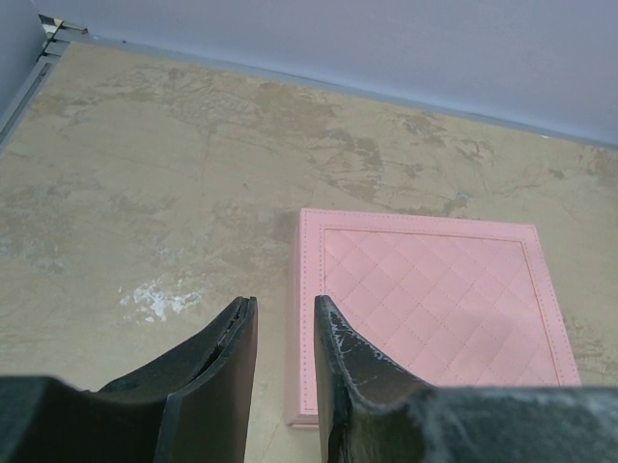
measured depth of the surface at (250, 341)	12 centimetres.
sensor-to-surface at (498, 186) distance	55 centimetres.
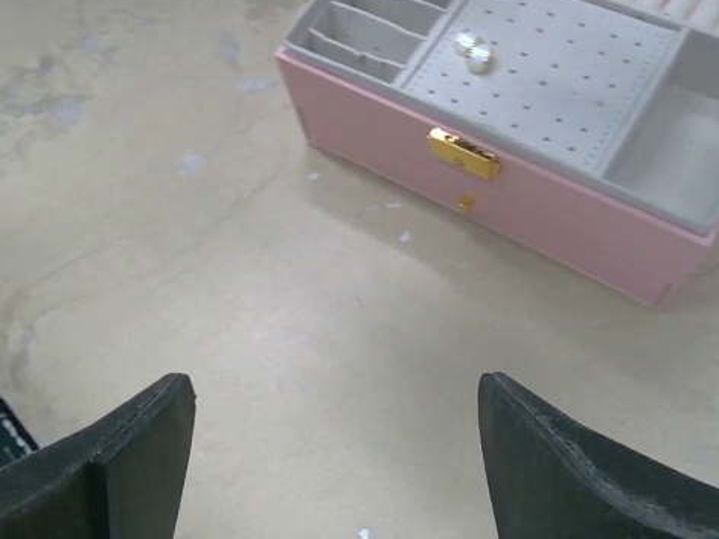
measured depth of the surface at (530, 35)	34 centimetres.
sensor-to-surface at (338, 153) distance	41 centimetres.
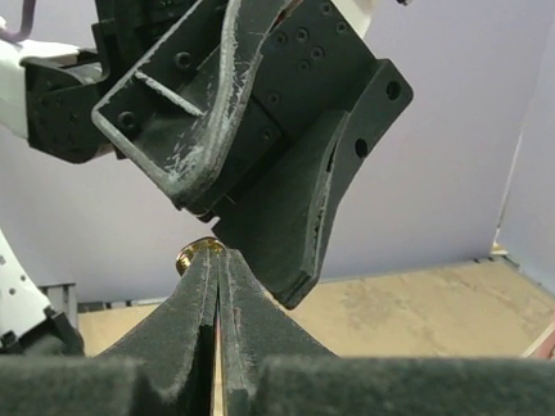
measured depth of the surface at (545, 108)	91 centimetres.
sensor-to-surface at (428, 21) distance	82 centimetres.
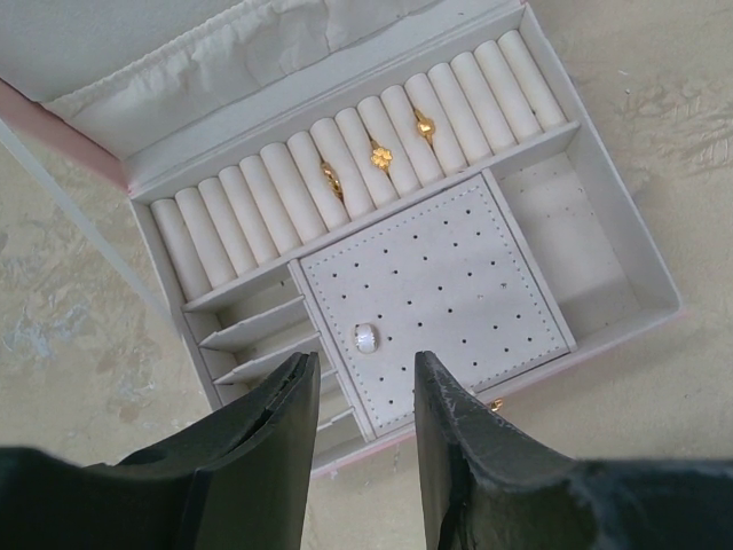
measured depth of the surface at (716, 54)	30 centimetres.
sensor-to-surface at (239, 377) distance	26 centimetres.
